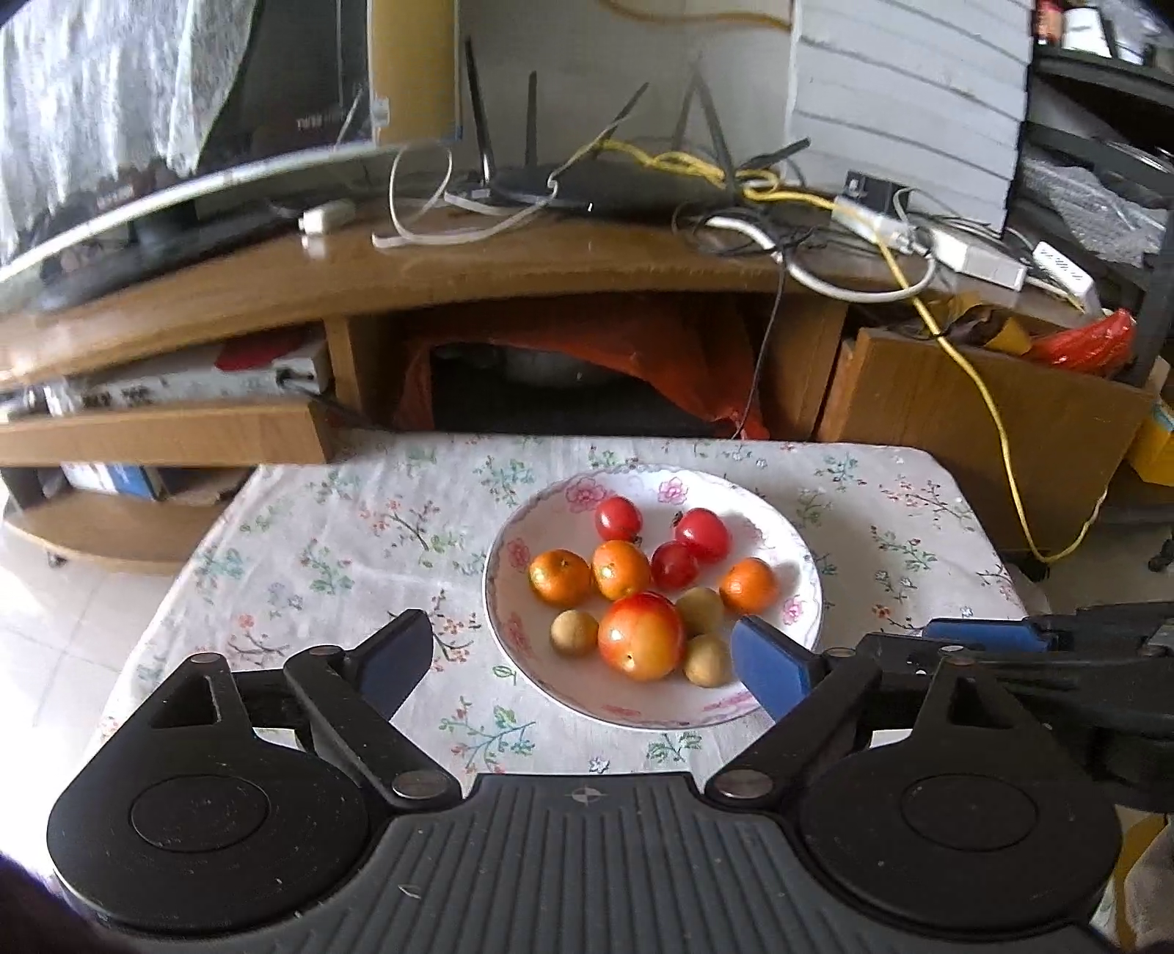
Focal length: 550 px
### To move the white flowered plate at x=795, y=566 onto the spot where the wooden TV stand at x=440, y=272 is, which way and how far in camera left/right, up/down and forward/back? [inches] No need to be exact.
9 inches to the left, 8 inches up and 2 inches forward

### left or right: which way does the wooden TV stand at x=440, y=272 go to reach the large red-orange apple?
right

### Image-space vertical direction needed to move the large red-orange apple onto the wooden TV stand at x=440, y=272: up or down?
up

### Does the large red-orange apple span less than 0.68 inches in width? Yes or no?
no

